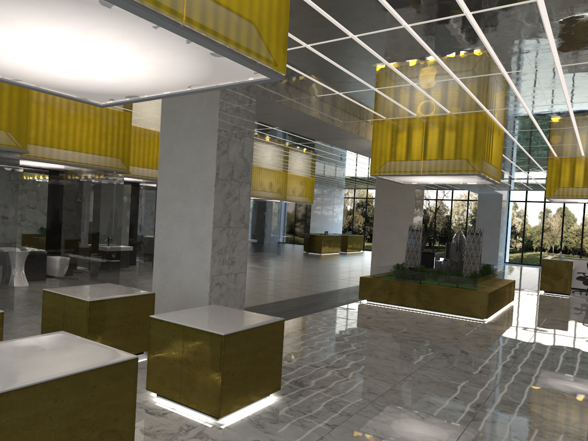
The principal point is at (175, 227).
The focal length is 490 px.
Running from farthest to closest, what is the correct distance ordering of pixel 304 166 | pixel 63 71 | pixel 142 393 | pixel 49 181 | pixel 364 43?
pixel 304 166, pixel 49 181, pixel 364 43, pixel 142 393, pixel 63 71

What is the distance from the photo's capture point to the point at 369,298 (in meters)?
16.0

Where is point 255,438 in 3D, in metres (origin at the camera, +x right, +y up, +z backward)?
(0.95, -2.49, -5.78)

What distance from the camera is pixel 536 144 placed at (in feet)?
60.4

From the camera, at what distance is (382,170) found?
15.4m

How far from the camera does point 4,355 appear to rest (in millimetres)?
4721

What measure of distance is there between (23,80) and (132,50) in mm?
1996

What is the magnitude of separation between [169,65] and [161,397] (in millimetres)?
4433

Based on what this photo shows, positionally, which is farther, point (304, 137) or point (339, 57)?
point (304, 137)

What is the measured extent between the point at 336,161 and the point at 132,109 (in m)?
14.9

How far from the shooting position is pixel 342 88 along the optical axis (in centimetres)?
1210

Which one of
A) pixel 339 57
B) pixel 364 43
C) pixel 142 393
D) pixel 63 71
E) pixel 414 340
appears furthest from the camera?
pixel 414 340

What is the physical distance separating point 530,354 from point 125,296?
29.0 feet

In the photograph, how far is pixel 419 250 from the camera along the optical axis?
56.1 ft

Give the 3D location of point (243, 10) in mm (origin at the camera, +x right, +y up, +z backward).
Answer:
(665, 2081, -4679)

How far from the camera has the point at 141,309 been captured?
867 cm

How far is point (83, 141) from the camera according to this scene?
594 inches

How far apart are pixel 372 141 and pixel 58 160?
9838 mm

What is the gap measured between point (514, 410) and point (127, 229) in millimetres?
16588

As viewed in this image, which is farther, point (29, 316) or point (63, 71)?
point (29, 316)

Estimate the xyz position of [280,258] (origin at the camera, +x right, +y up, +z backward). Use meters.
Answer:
(7.00, -2.00, -32.51)

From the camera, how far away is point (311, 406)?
689 cm
